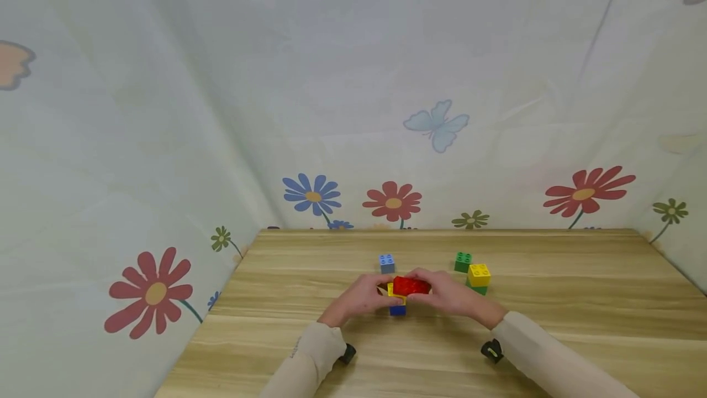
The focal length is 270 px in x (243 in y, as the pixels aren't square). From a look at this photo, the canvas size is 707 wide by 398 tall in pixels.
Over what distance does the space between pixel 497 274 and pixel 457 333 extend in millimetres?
184

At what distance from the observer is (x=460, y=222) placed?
28.62 inches

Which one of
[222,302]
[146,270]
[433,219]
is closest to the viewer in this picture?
[146,270]

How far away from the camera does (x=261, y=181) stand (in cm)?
69.4

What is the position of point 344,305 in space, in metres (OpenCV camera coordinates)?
(-0.027, 0.196, 0.459)

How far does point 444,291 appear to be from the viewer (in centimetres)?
45.1

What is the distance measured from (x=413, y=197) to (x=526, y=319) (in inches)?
14.45

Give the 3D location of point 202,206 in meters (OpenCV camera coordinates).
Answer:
(-0.354, 0.015, 0.610)

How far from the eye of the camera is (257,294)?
24.93 inches

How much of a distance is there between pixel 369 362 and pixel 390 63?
576 millimetres

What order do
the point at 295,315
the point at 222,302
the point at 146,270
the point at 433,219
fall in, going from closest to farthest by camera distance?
1. the point at 146,270
2. the point at 295,315
3. the point at 222,302
4. the point at 433,219

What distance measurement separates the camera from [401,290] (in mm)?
494

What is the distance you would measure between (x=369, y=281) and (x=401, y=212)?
0.878 feet

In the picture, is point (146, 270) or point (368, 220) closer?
point (146, 270)

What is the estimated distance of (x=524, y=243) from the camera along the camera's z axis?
0.671 m

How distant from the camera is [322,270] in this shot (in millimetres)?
667

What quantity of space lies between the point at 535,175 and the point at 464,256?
251mm

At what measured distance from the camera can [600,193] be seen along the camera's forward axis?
60.6cm

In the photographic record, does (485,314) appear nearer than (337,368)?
Yes

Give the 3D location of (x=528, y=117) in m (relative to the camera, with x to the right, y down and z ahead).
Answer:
(0.316, -0.171, 0.506)

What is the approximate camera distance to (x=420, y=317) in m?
0.544

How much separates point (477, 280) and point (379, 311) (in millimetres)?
206

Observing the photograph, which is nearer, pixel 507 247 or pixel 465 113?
pixel 465 113
